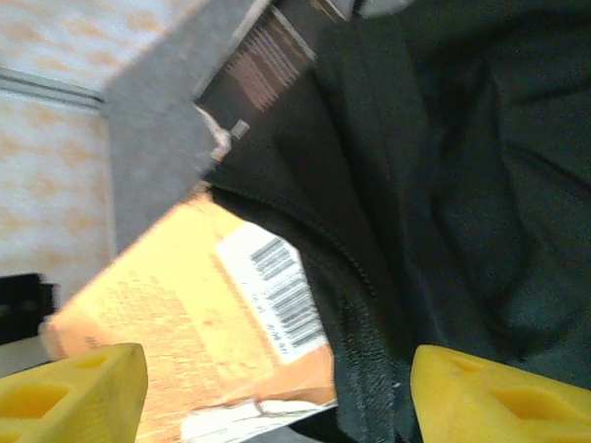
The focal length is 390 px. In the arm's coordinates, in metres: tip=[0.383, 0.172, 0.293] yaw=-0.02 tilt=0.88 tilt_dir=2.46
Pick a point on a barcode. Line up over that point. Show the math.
Barcode: pixel (287, 292)
Spot straight below the gripper: (482, 289)
Error right in the image ≈ -0.041 m
Error up in the image ≈ 0.007 m
Image right, in the arm's axes = (cos(yaw), sin(yaw)) = (cos(-0.02), sin(-0.02)) = (1.000, -0.020)
Image up, in the arm's axes = (-sin(yaw), cos(yaw)) = (0.020, 1.000)
Move = error right × image right + error up × image up = -0.041 × (1.000, -0.020) + 0.007 × (0.020, 1.000) = (-0.041, 0.008) m
Target = tip + move = (0.383, 0.172) + (-0.041, 0.008) = (0.342, 0.180) m
Distance to move = √((-0.041)² + 0.008²) = 0.042 m
Lined up to begin with (within 0.02 m)? 0.042 ≥ 0.02, so no
